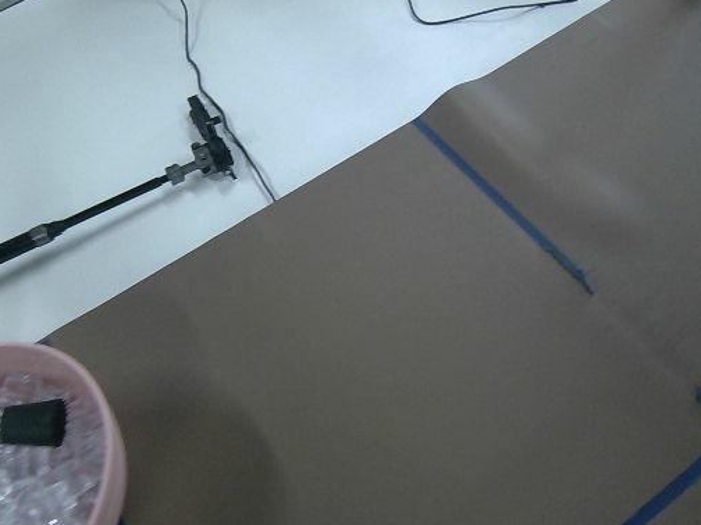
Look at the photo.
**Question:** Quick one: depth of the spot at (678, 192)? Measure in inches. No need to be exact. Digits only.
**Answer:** 22

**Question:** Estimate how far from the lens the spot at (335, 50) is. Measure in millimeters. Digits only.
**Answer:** 756

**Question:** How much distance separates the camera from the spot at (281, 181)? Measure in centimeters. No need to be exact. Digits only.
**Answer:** 66

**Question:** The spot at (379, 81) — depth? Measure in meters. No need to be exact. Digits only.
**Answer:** 0.72

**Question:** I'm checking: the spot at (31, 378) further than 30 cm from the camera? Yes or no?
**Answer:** Yes

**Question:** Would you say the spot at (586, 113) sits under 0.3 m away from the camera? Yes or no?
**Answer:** No

